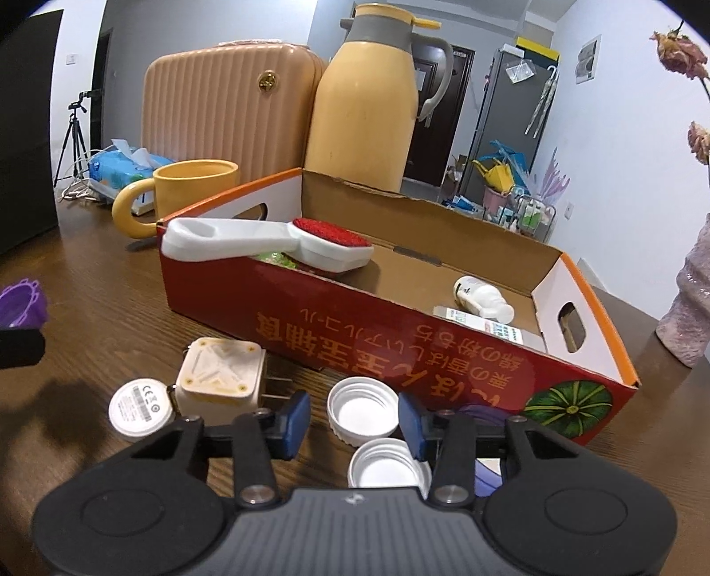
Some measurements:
Q: Is the distance from the camera to the spot at <532, 507> greater than the distance to the spot at <466, 125>?
A: No.
Q: Please give distance of the spot at <459, 138> from the spot at <589, 150>. I need it in metres. Reply in plain English.
A: Somewhere around 2.9 metres.
Q: camera to the spot at <459, 138> distance pls
I need it in metres. Reply in plain English.
A: Around 3.8 metres.
Q: How far into the scene is the spot at <313, 380>, counting from the camera? I need it in metres. Reply in plain English.
A: Estimated at 0.2 metres.
